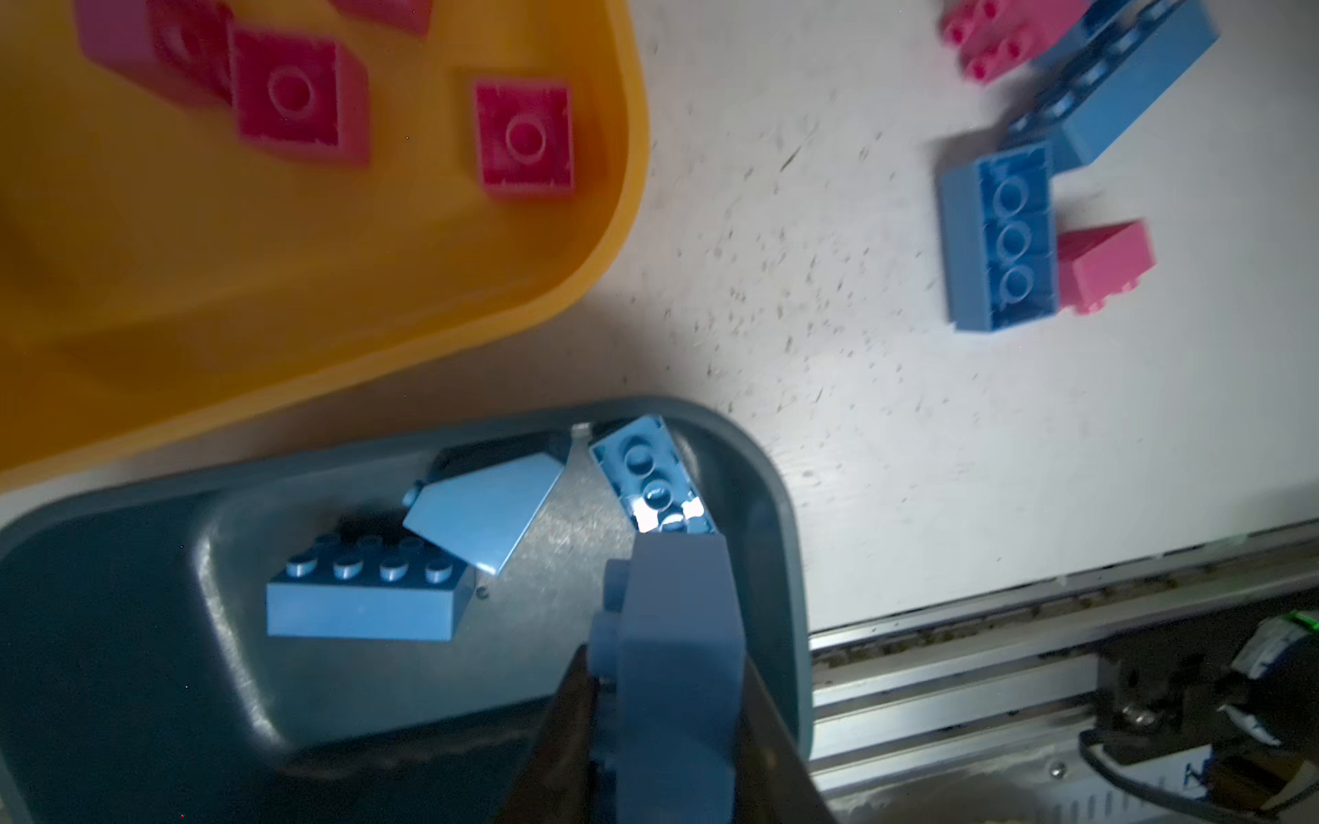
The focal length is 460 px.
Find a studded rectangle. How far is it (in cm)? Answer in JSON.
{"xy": [365, 599], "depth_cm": 16.7}
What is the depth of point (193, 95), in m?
0.154
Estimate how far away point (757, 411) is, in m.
0.208
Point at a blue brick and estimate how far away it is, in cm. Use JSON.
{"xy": [678, 614], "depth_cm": 7.4}
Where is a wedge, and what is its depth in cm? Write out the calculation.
Pixel: (486, 509)
Edge pixels: (454, 476), (530, 524)
Size in pixels = sqrt((530 - 454)**2 + (524 - 476)**2) = 90 px
Actual size ~ 3.1 cm
Depth = focal length * actual size / size in pixels = 460 * 3.1 / 90 = 15.8 cm
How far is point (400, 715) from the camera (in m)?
0.212
